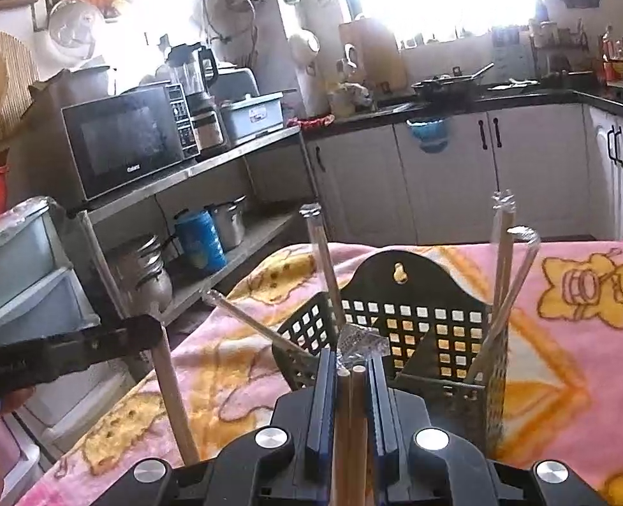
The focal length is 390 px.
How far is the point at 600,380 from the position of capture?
10.99 inches

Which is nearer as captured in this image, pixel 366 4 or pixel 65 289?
pixel 65 289

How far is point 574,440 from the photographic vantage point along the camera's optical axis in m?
0.239

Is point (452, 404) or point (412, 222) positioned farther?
point (412, 222)

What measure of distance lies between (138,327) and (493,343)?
0.690 feet

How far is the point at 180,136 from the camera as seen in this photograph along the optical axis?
1.180 meters

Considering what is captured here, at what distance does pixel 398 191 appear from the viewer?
1.723 meters

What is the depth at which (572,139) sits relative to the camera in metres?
1.273

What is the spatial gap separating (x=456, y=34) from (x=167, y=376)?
7.276 feet

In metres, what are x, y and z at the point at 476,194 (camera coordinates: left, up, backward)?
(-0.703, 0.257, -1.569)

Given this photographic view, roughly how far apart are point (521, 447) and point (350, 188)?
1625 millimetres

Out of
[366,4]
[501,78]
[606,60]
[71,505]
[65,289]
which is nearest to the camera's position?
[71,505]

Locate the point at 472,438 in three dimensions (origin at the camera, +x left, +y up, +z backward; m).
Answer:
(-0.109, -0.128, -0.231)

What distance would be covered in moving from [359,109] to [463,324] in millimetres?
1925

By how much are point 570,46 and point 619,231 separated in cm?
110.0

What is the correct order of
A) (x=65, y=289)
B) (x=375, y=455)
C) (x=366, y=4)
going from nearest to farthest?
(x=375, y=455) < (x=65, y=289) < (x=366, y=4)

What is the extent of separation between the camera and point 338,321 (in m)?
0.334

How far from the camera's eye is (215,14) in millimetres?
1736

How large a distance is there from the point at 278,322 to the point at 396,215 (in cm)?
131.7

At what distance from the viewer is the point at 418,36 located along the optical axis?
190.7 centimetres

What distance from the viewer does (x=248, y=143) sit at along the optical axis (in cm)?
144.4

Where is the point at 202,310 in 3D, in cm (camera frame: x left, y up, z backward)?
(37.5, -19.4, -129.5)
